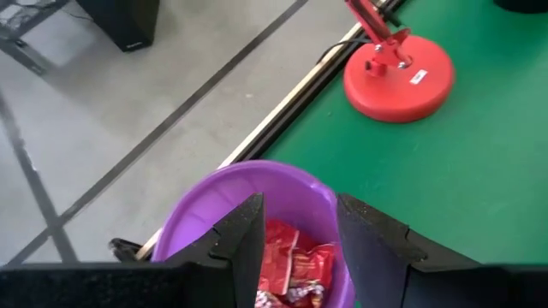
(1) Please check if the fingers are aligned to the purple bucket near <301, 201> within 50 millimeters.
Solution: No
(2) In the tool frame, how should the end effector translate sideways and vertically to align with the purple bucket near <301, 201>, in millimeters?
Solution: 13 millimeters to the right / 74 millimeters down
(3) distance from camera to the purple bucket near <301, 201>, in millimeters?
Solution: 263 millimeters
